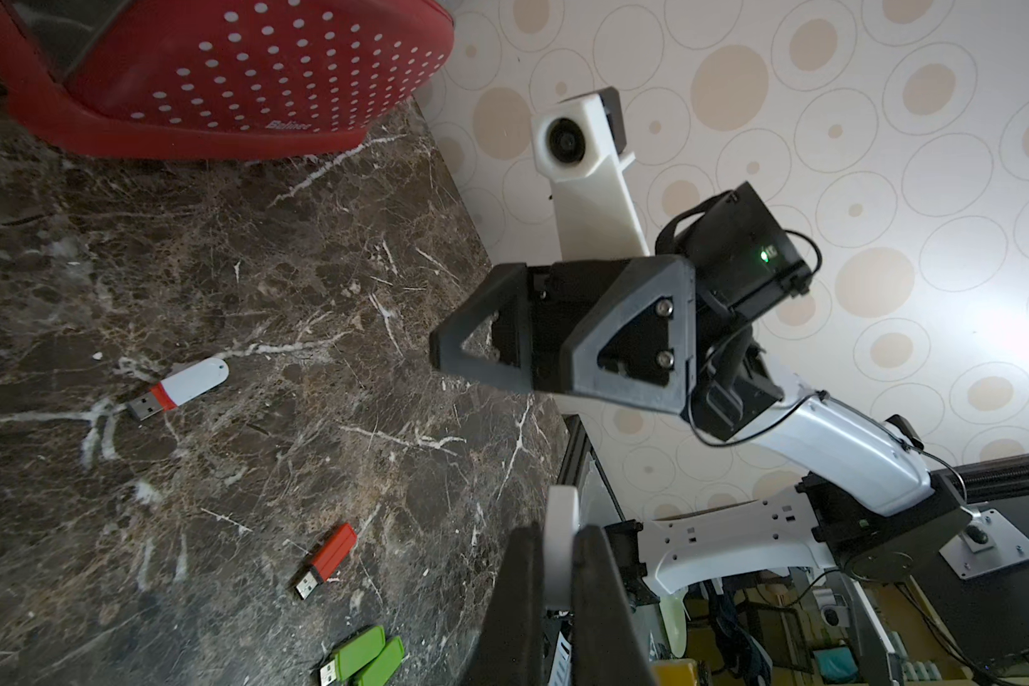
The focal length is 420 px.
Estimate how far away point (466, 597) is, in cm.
43.1
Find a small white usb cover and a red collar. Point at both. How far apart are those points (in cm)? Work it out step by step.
Small white usb cover: at (560, 536), depth ~ 9.0 cm
Red collar: at (168, 395), depth ~ 25.4 cm
Difference in the image plane ~ 23.5 cm
Depth difference = 25.4 - 9.0 = 16.4 cm
Straight-line distance = sqrt(difference in the image plane**2 + depth difference**2) = sqrt(23.5**2 + 16.4**2) = 28.7 cm
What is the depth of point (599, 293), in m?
0.208
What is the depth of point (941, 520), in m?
0.359
